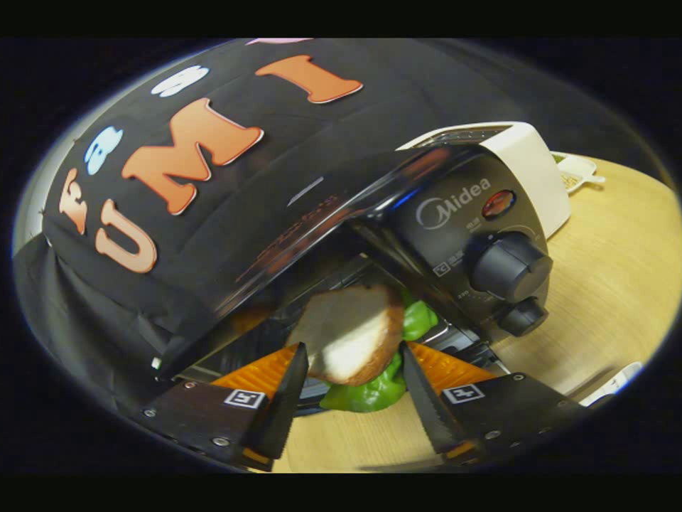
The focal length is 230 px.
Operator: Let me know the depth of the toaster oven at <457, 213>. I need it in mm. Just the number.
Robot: 79
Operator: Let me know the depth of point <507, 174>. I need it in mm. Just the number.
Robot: 72
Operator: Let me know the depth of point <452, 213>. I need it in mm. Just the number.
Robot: 79
